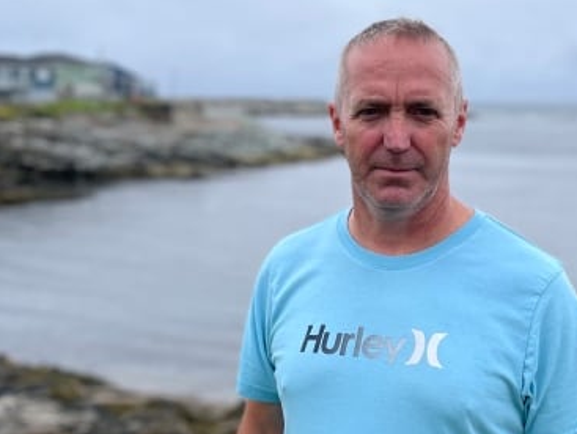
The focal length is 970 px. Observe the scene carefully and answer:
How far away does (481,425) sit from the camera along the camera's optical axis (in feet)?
6.46

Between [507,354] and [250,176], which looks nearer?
[507,354]

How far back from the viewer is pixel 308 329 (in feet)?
7.04

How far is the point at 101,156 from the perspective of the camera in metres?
67.8

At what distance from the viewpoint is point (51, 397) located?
592 inches

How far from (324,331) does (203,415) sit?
11.7 m

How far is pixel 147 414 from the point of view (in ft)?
44.5

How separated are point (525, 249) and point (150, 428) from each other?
11.2m

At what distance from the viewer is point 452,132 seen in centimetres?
216

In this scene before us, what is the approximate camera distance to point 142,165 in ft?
228

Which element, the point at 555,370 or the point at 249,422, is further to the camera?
the point at 249,422

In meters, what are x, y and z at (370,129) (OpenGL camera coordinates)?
(0.18, 0.19, -2.13)

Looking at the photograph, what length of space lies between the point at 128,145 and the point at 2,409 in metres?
61.2

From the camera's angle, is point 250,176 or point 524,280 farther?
point 250,176

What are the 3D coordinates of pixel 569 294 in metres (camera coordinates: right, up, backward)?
(0.58, -0.16, -2.02)

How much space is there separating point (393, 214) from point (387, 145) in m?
0.16

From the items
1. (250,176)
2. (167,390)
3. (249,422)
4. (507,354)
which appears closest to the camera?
(507,354)

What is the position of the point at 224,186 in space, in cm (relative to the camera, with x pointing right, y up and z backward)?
(-414, 198, -6224)

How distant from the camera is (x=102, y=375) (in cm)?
1785

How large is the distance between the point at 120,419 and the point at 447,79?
11877 millimetres

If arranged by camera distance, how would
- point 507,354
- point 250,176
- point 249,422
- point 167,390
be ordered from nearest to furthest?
point 507,354
point 249,422
point 167,390
point 250,176

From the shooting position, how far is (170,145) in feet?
254

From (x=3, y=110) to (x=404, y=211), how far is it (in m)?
74.9
